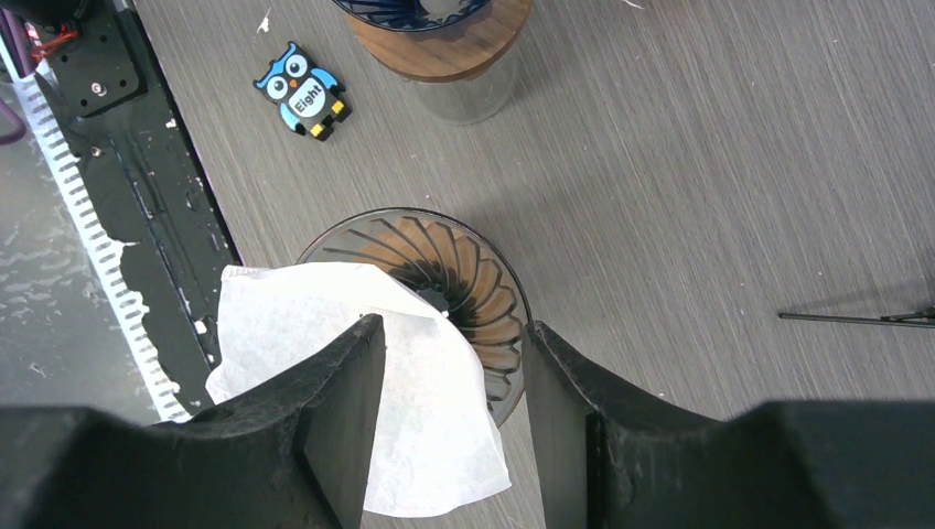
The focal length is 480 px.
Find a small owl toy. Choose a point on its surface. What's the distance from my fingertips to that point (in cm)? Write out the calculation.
Where the fingertips would meet: at (452, 328), depth ~ 14.9 cm
Small owl toy: at (297, 85), depth ~ 37.7 cm
Ahead = object depth - fingertip depth = 37.7 - 14.9 = 22.8 cm
Right of the fingertips ~ -12.8 cm
Down from the fingertips ~ -16.5 cm
Total distance = sqrt(ahead**2 + right**2 + down**2) = sqrt(22.8**2 + (-12.8)**2 + (-16.5)**2) = 30.9 cm
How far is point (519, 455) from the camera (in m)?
0.405
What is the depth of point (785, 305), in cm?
37.2
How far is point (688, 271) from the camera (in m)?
0.377
